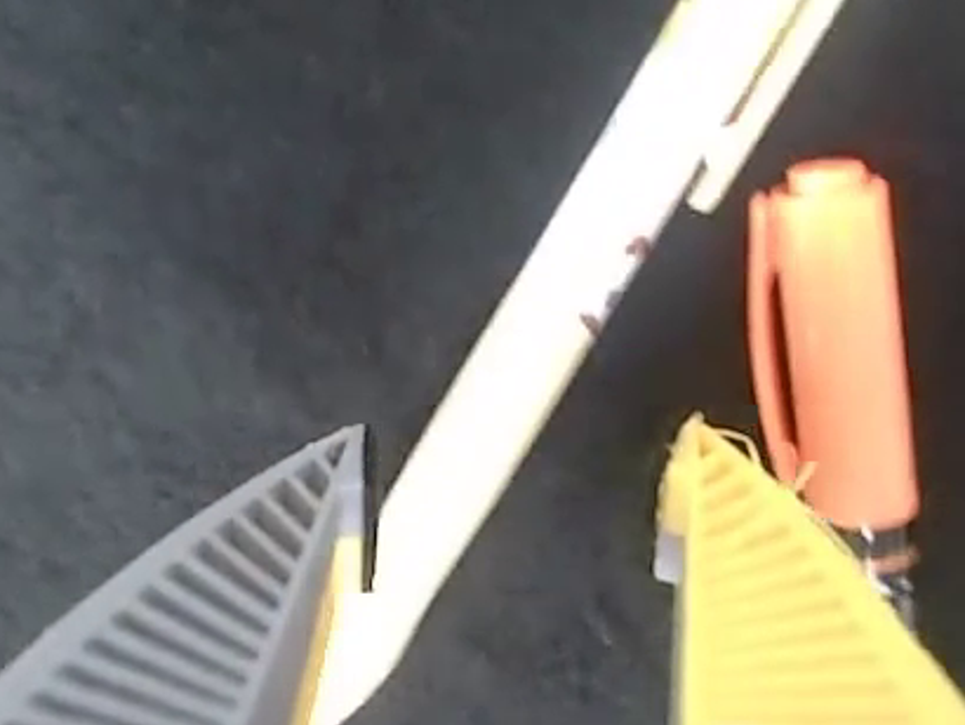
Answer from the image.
Input: Please tell me the depth of the cream pen as seen from the camera. (in inches) Number only.
Output: 5.3
Input: Please tell me the depth of the orange-capped marker as seen from the camera. (in inches) Number only.
Output: 5.2
Input: Check the length of the orange-capped marker. (in inches) Number only.
Output: 2.0
Input: From the cream pen at (646, 184), how far is the orange-capped marker at (834, 337), in inches? Number only.
Output: 1.2
